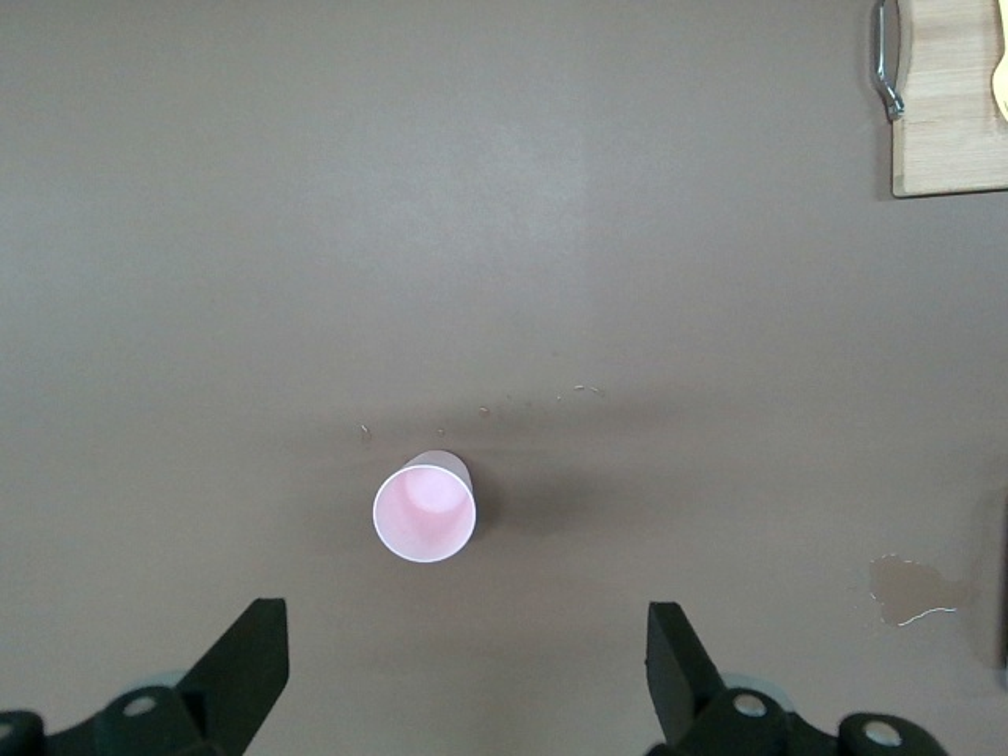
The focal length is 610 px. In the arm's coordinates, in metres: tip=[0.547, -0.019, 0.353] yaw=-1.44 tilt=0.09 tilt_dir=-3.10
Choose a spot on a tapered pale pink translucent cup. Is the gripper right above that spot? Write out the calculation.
Tapered pale pink translucent cup: at (424, 509)
Where the gripper would land: (500, 381)
Gap right in the picture ≈ -0.068 m
Gap up in the picture ≈ -0.110 m
Picture right, in the arm's axes = (cos(yaw), sin(yaw)) = (cos(-1.44), sin(-1.44)) = (0.130, -0.991)
Picture up, in the arm's axes = (-sin(yaw), cos(yaw)) = (0.991, 0.130)
Move = gap right × picture right + gap up × picture up = -0.068 × (0.130, -0.991) + (-0.110) × (0.991, 0.130) = (-0.118, 0.053) m
Target = tip + move = (0.547, -0.019) + (-0.118, 0.053) = (0.429, 0.034) m
Length of the move = √((-0.118)² + 0.053²) = 0.129 m
Lined up (within 0.02 m)? 0.129 ≥ 0.02, so no
